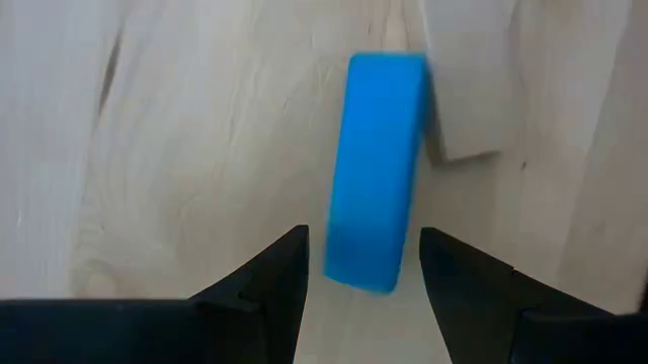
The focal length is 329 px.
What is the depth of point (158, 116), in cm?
11.4
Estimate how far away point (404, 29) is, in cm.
12.1
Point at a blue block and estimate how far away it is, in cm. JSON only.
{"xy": [375, 171], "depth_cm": 9.8}
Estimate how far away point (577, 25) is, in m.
0.131
